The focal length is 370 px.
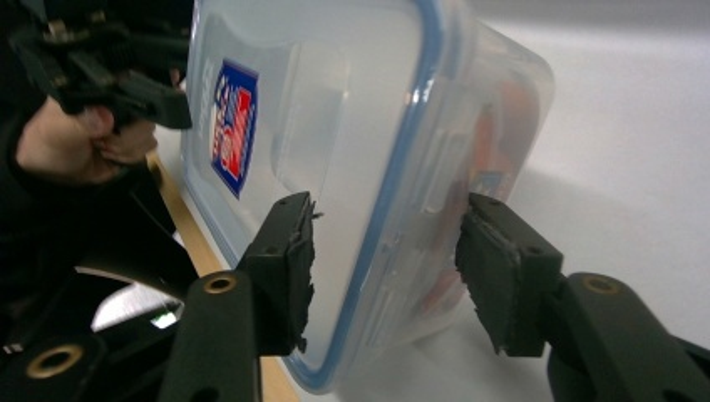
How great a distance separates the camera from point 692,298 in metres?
0.117

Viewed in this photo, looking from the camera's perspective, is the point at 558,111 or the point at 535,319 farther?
the point at 558,111

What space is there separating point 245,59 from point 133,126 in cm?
14.1

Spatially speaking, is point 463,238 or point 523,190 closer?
point 463,238

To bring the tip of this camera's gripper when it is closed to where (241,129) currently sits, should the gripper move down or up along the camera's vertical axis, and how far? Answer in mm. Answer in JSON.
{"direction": "up", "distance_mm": 44}

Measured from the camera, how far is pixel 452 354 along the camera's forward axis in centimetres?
15.1

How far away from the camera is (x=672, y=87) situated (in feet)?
0.479

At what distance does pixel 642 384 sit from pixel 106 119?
0.270 m

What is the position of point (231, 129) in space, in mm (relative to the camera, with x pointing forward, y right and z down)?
(201, -68, -39)

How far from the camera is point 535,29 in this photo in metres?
0.196

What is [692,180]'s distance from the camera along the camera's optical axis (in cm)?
13.0

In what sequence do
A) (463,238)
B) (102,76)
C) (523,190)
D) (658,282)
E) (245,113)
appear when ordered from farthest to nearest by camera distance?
(102,76), (245,113), (523,190), (658,282), (463,238)

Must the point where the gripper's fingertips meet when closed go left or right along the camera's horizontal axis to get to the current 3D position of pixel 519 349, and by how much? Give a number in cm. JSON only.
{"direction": "right", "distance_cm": 2.4}

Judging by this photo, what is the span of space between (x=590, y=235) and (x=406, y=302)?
85 mm

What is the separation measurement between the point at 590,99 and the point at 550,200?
0.169 feet

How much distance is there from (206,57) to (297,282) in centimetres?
19.5

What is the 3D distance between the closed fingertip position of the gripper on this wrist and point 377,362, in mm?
88

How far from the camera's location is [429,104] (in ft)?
0.247

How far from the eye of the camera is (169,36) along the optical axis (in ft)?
0.853

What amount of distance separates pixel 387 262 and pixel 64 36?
262mm

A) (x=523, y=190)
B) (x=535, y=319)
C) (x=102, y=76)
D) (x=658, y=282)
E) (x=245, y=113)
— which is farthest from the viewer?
(x=102, y=76)

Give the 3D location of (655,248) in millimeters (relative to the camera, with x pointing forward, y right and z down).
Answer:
(127, 106, 17)

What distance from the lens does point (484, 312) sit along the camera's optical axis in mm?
82

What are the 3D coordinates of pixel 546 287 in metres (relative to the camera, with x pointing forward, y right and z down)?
(0.069, 0.037, 0.016)

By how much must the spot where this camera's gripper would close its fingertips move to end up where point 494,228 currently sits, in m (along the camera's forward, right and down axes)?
(-0.032, 0.022, 0.000)

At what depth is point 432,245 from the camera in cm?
9.8
